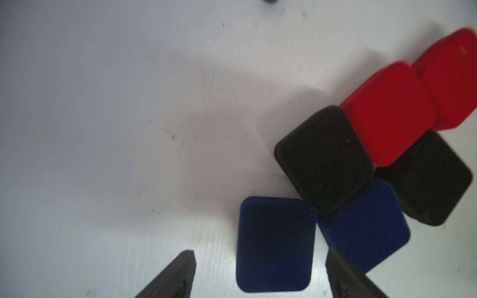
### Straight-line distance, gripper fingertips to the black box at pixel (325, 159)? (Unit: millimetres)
75

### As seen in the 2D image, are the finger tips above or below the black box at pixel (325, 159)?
below

